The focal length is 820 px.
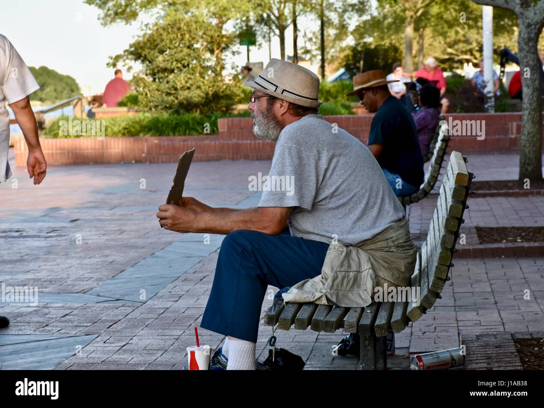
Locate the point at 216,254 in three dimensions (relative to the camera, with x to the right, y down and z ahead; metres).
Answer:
(-0.51, 0.47, 7.60)

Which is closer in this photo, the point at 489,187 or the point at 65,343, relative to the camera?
the point at 65,343

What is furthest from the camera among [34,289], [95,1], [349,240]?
[95,1]

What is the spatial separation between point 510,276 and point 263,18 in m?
34.8

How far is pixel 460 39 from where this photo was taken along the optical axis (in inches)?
2199

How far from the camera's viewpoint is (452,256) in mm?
3571

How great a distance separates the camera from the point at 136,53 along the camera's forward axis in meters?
20.1

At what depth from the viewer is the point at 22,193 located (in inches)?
511

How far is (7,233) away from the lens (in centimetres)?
904

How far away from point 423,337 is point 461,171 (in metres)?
1.37

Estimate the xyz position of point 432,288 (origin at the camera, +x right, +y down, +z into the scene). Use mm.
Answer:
(689, 365, 3540)

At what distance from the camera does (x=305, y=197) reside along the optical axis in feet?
12.0

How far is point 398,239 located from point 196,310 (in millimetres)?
2105

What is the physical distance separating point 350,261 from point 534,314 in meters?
1.99

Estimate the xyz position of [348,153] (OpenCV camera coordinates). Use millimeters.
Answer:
(352, -230, 3764)

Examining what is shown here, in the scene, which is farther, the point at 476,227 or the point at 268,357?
the point at 476,227

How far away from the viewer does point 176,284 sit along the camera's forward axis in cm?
633

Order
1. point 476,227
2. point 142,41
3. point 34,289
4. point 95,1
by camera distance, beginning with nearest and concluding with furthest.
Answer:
1. point 34,289
2. point 476,227
3. point 142,41
4. point 95,1

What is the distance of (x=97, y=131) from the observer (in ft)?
64.7

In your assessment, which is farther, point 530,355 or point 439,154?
point 439,154

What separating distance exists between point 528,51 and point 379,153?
4480 millimetres

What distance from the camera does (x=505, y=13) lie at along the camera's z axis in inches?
1571

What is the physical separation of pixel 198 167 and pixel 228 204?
6.13 metres
